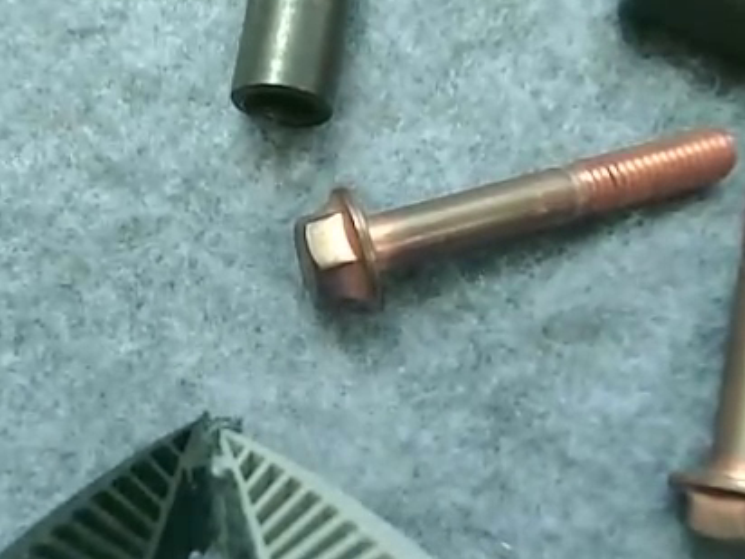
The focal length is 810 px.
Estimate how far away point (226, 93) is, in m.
0.15
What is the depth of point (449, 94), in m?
0.14
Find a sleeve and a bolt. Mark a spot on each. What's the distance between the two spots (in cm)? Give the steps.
Sleeve: pixel (297, 11), depth ≈ 13.3 cm
Bolt: pixel (514, 212), depth ≈ 13.3 cm
Offset across the image ≈ 4.8 cm
Depth offset = 13.3 − 13.3 = 0.0 cm
Straight-line distance = √(offset across the image² + depth offset²) = √(4.8² + 0.0²) = 4.8 cm
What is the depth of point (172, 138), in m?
0.15
